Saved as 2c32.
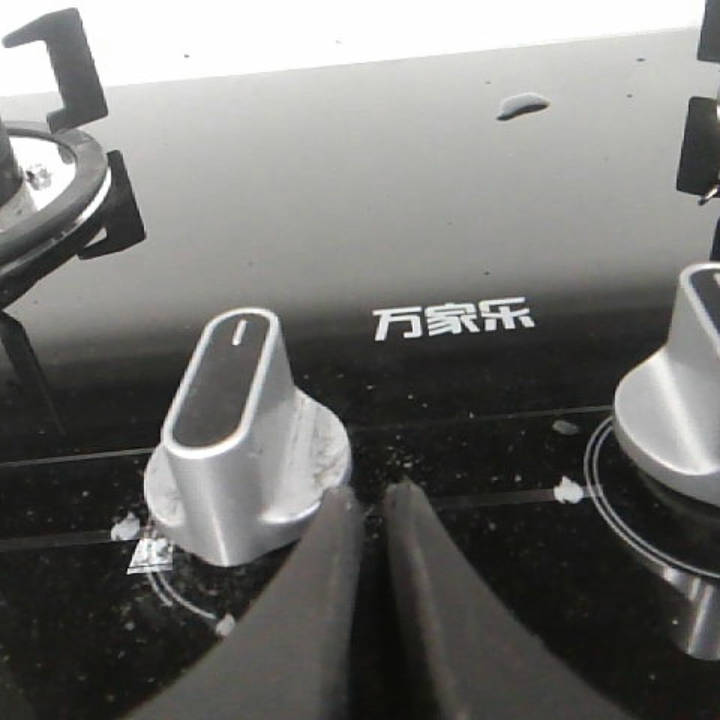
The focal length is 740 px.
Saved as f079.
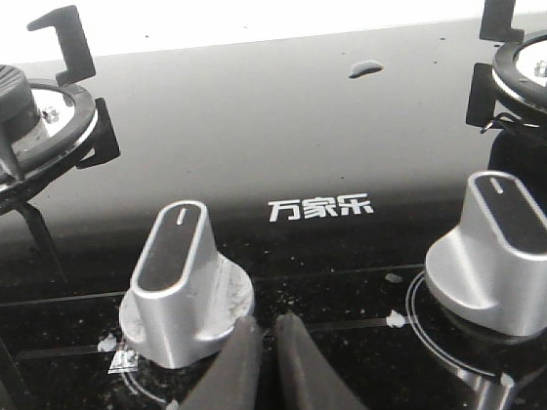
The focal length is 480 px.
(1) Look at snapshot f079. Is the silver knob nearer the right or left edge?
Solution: left
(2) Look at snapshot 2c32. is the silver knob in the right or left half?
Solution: left
